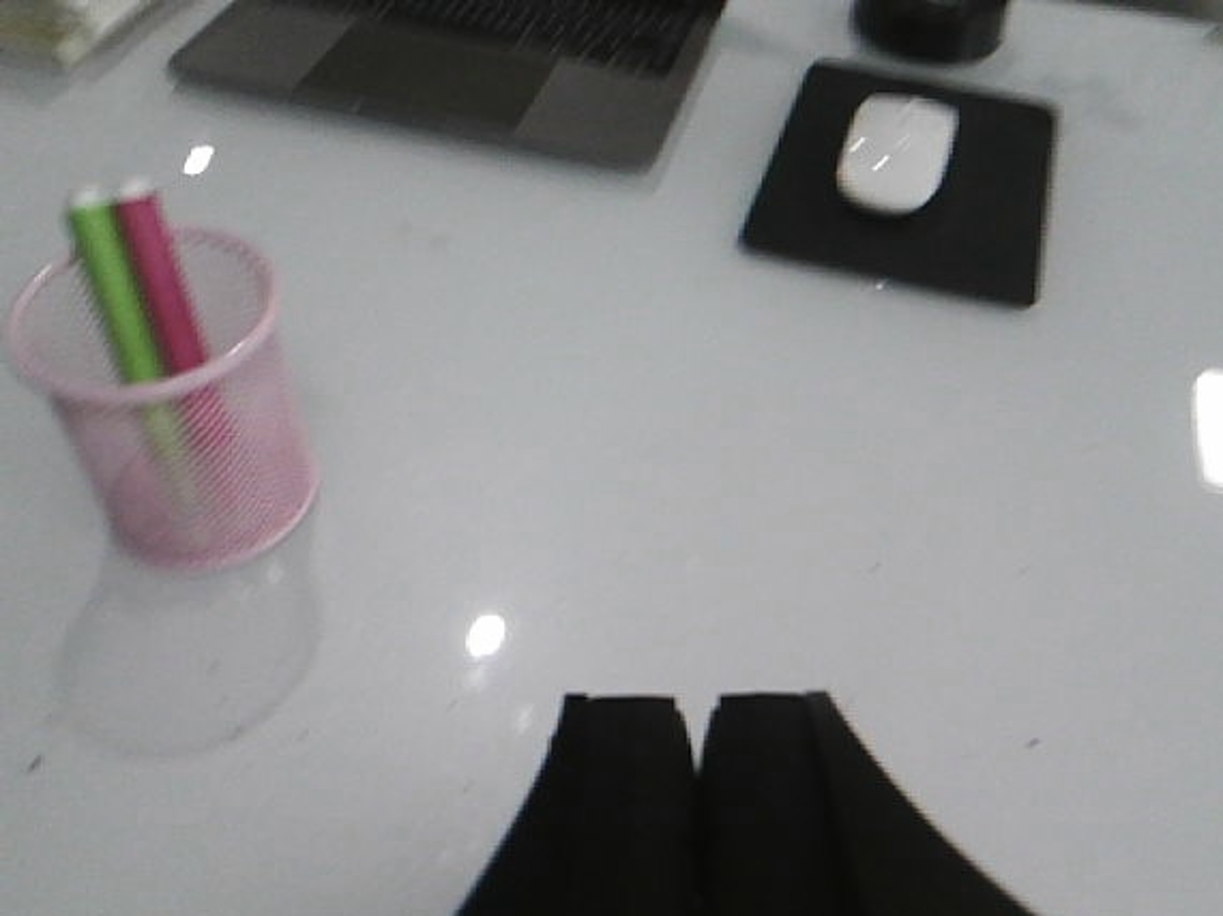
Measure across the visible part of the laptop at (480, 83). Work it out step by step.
True size ≈ 29.7 cm
Opposite edges: (200, 83), (689, 83)
Size in pixels = 689 − 200 = 489 px
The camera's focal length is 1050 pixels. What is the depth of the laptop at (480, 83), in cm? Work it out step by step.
Depth = focal length × true size / size in pixels = 1050 × 29.7 / 489 = 63.8 cm
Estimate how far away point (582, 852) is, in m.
0.087
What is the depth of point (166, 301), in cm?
39.4
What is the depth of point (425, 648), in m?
0.408
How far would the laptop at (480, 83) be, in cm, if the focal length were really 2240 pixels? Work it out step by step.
Depth = focal length × true size / size in pixels = 2240 × 29.7 / 489 = 136.0 cm
